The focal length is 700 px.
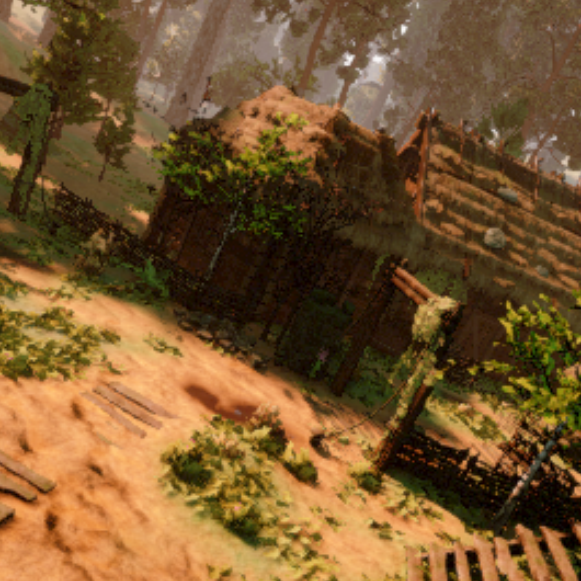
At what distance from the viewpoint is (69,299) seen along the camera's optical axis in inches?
626

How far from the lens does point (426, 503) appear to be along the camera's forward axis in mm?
13710

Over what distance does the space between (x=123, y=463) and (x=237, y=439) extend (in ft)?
8.58

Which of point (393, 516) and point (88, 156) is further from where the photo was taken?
point (88, 156)

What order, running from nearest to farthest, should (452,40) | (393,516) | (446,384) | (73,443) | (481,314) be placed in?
(73,443)
(393,516)
(446,384)
(481,314)
(452,40)

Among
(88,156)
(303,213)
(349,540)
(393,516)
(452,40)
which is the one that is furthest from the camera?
(452,40)

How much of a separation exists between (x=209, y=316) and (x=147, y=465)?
815 cm

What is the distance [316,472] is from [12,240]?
1101 cm

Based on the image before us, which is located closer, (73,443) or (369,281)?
(73,443)

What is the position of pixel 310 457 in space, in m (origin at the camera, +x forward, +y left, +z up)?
(13.62, -0.38, -3.36)

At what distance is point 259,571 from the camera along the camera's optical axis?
9.27 m

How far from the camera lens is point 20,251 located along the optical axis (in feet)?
59.7

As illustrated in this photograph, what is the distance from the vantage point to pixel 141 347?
15019 mm

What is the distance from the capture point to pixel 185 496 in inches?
398

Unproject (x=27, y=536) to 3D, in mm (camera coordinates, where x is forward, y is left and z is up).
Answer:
(7944, 3164, -2962)

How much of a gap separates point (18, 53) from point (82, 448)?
146ft

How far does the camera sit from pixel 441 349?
46.4 ft

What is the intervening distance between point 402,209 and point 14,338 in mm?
14881

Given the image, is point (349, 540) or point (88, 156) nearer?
point (349, 540)

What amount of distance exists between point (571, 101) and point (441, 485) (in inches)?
2203

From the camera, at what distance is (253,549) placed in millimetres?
9664

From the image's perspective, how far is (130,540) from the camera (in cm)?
870

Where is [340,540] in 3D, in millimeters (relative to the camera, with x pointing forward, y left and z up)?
(10773, -796, -4010)
